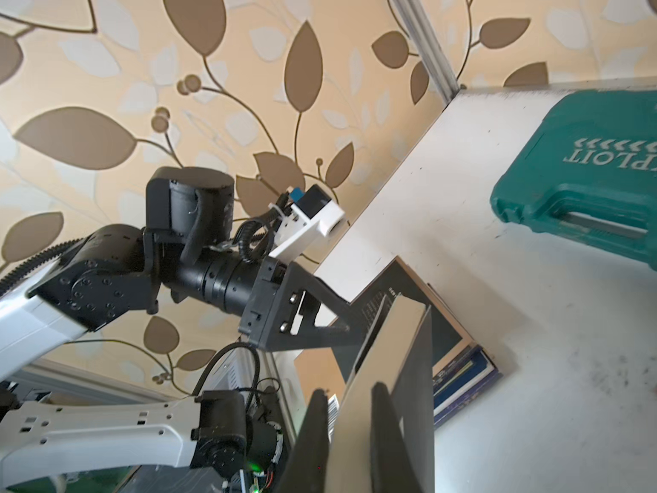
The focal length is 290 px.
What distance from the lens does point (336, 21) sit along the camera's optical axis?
0.579 meters

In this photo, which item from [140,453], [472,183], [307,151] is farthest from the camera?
[307,151]

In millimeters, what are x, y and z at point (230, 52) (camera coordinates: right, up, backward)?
(-180, 336, -535)

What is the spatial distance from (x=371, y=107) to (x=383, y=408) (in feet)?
2.283

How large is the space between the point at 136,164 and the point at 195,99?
0.517 feet

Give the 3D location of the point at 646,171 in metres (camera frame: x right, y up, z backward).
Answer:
(0.316, 0.069, -0.267)

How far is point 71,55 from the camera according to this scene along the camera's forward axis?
46.3cm

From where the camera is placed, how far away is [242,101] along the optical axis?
57.3 cm

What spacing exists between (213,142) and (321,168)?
9.35 inches

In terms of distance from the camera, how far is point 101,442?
1.170ft

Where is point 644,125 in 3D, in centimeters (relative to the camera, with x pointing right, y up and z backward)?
(34.0, 12.1, -28.8)

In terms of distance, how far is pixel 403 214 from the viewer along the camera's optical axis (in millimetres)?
571

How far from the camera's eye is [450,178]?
20.91 inches

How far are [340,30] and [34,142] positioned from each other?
579 mm

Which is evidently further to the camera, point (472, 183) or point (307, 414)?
point (472, 183)

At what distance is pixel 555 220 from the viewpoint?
32.5 centimetres

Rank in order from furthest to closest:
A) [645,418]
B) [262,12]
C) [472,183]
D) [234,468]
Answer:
[262,12]
[472,183]
[234,468]
[645,418]

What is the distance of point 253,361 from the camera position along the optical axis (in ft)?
2.178

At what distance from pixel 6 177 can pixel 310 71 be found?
0.552 meters

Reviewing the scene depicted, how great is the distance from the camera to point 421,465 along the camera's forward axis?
0.402 feet

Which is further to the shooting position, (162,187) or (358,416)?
(162,187)

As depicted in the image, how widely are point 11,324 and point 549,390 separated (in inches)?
19.26
